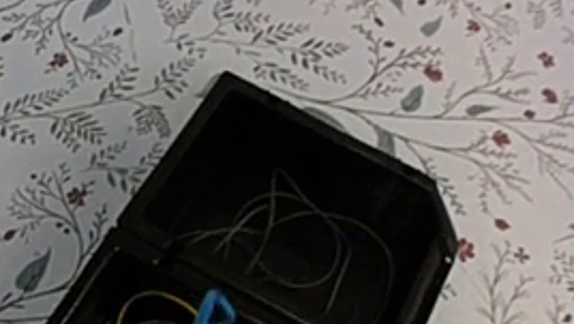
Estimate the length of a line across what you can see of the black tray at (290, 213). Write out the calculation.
Physical size ≈ 18.1 cm
Edge pixels: (178, 138), (431, 307)
Size in the image = √((431 - 178)² + (307 - 138)²) = 304 px
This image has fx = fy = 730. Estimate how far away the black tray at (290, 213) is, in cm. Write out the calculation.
Depth = focal length · physical size / size in the image = 730 · 18.1 / 304 = 43.5 cm
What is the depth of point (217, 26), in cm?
55.1
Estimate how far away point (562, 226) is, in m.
0.491
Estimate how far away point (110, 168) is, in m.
0.485
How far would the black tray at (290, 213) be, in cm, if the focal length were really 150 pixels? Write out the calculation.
Depth = focal length · physical size / size in the image = 150 · 18.1 / 304 = 8.9 cm
